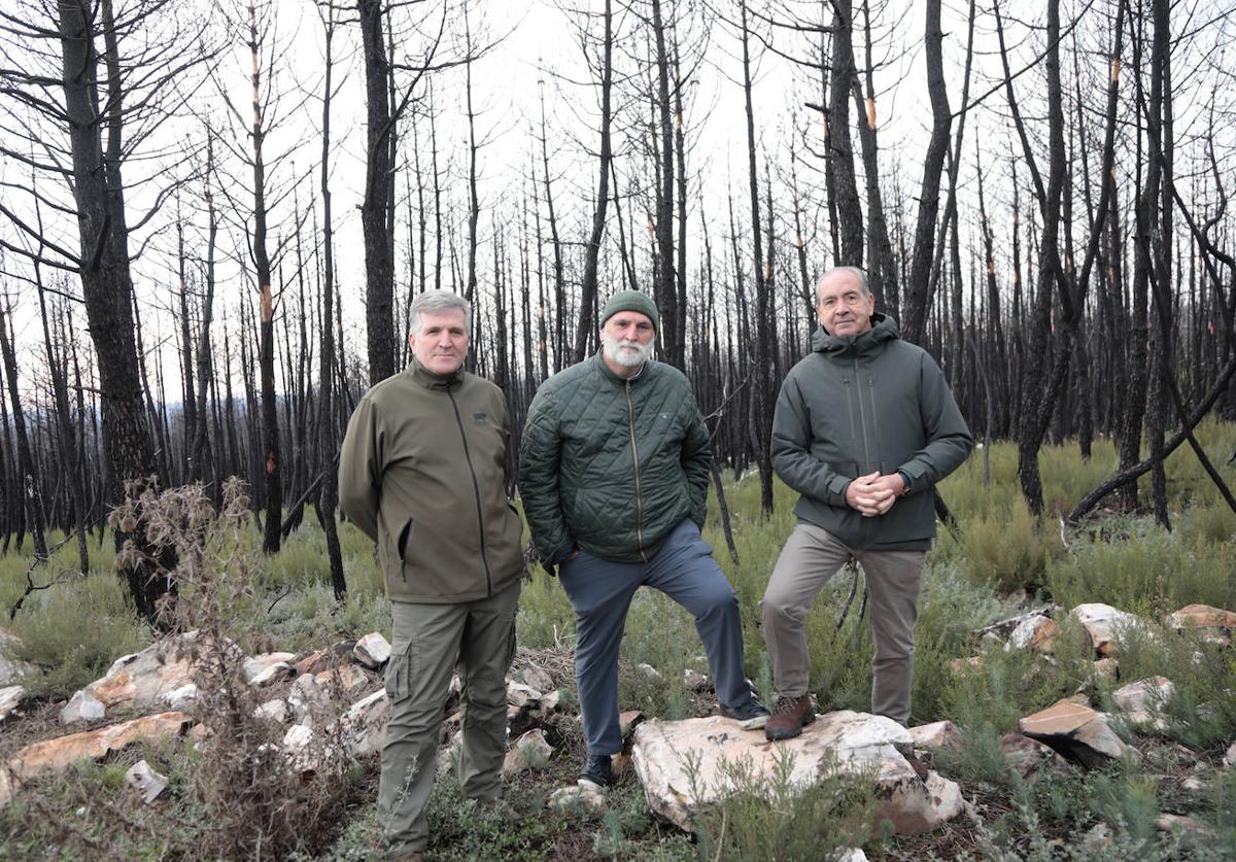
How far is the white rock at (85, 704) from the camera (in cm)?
488.3
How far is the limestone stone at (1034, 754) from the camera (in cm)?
308.4
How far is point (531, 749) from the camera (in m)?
3.551
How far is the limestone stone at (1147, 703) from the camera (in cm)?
347.1
